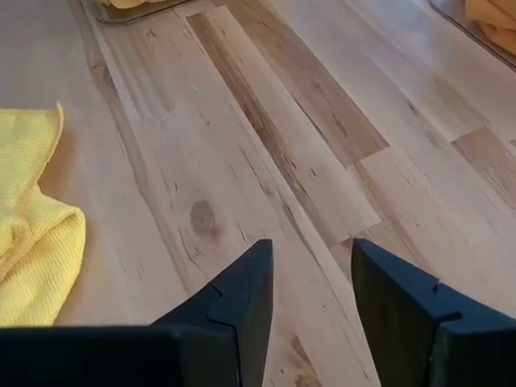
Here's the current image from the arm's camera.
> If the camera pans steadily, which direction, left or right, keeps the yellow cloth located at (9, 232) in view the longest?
left
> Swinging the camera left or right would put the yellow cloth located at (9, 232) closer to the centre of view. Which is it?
left
